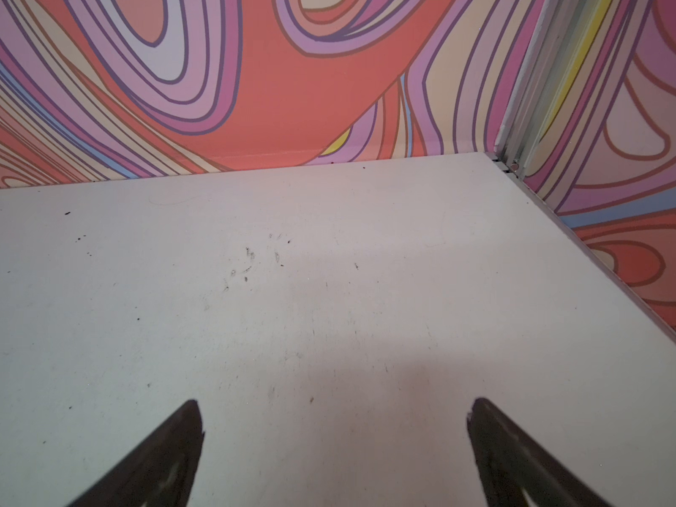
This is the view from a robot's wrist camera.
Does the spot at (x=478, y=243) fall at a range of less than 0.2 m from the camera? no
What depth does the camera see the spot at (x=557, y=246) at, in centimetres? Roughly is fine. The distance between the lens and the spot at (x=557, y=246) is 26 cm.
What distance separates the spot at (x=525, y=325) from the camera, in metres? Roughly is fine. Seen from the camera, the spot at (x=525, y=325) lies at a depth of 0.21 m.
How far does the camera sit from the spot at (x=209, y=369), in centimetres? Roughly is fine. The depth of the spot at (x=209, y=369) is 19 cm.
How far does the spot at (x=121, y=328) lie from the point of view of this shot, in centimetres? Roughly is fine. The distance from the camera to the spot at (x=121, y=328) is 21 cm.
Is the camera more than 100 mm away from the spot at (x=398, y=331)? yes
